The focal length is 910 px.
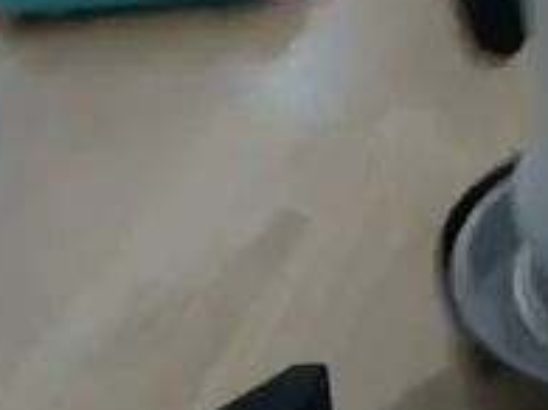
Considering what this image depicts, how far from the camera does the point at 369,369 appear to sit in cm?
19.0

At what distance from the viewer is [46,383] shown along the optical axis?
208mm

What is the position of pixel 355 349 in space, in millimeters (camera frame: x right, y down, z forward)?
(18, 31, 195)

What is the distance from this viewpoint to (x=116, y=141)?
0.934ft

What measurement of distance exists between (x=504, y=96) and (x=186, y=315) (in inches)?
4.47

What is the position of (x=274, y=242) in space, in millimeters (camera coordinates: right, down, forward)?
(1, 9, 230)

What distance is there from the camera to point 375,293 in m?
0.208

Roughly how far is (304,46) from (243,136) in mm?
55

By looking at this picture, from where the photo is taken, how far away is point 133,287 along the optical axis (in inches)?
8.99

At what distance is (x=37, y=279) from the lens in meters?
0.238

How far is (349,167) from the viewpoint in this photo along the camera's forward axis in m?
0.250

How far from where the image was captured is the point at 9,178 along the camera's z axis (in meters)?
0.278

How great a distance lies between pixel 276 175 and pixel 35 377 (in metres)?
0.080

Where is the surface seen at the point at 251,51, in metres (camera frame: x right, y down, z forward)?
(-0.006, -0.051, 0.315)

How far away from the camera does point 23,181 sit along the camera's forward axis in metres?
0.275
